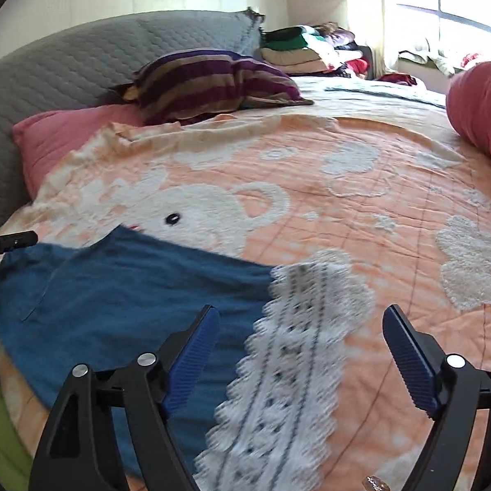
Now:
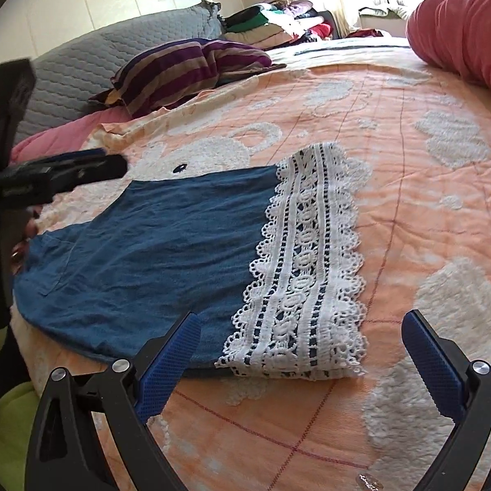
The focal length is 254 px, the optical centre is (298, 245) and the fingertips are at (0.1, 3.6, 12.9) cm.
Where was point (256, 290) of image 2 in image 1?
[220, 435]
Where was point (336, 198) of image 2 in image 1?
[324, 354]
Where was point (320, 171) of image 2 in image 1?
[317, 309]
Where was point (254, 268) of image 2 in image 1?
[222, 412]
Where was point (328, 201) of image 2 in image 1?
[314, 356]
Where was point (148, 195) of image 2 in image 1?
[133, 250]
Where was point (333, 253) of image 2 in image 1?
[303, 423]
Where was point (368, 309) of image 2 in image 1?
[323, 479]
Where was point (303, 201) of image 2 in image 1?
[288, 344]
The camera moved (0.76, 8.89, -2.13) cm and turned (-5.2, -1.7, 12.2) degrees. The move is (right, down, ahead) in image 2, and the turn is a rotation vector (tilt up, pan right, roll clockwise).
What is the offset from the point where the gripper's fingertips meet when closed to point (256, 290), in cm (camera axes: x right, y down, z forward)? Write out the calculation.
In image 1: (220, 435)
Lens distortion: too large to triangulate
Estimated depth ≈ 15.3 cm
Right of the camera = (x − centre x) × depth ÷ focal length = (256 − 298) × 15.3 ÷ 254 = -2.5 cm
Down from the camera = (y − centre y) × depth ÷ focal length = (290 − 245) × 15.3 ÷ 254 = 2.7 cm
From the fingertips = (right, down, depth) − fingertips = (-2.5, 2.7, 15.3) − (0.1, 3.6, 12.9) = (-2.6, -0.9, 2.4) cm
Between the fingers? no
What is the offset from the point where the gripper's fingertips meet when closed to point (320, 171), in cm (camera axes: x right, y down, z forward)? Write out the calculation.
In image 1: (317, 309)
Lens distortion: small
Without the rotation = (317, 309) rotated by (5.2, 1.7, -12.2) degrees = (335, 279)
Shift in y = 279 − 171 = 108 px
Pixels from centre = 279 − 245 = 34 px
Depth = (focal length × move down − pixels from centre × move ahead) ÷ shift = (254 × 8.89 − 34 × (-2.13)) ÷ 108 = (2258.06 − (-72.42)) ÷ 108 = 2330.48 ÷ 108 = 21.6 cm
Right of the camera ≈ 2.0 cm
Down from the camera ≈ -6.5 cm
From the fingertips = (right, down, depth) − fingertips = (2.0, -6.5, 21.6) − (0.1, 3.6, 12.9) = (1.9, -10.1, 8.7) cm
Between the fingers? no
